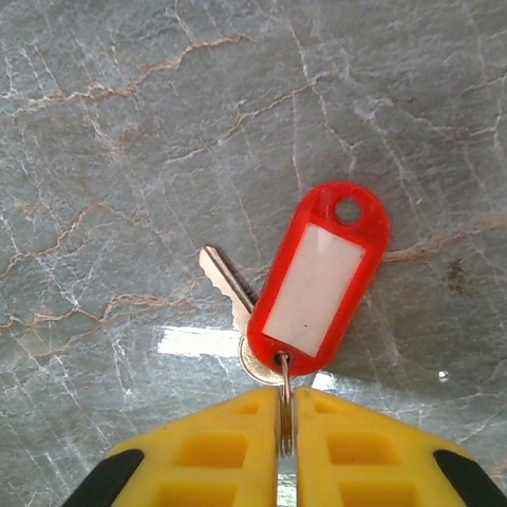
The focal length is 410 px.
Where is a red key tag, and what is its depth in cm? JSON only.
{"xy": [327, 259], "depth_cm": 9.3}
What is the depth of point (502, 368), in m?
0.09
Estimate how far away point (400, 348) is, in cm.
9.6
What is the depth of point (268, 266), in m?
0.10
